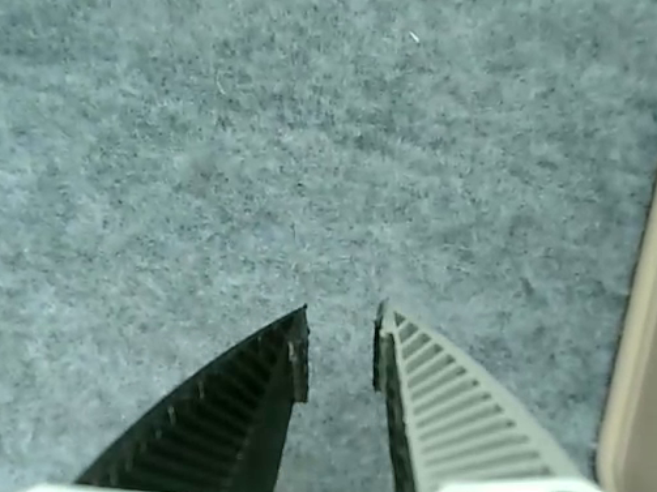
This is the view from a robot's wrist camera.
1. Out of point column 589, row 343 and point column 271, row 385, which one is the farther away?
Point column 589, row 343.
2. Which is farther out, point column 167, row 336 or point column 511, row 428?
Point column 167, row 336.
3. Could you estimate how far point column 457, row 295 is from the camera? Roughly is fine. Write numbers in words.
Fourteen centimetres.
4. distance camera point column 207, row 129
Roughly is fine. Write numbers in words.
Fourteen centimetres.
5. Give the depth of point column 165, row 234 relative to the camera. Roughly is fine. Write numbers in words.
Fourteen centimetres.
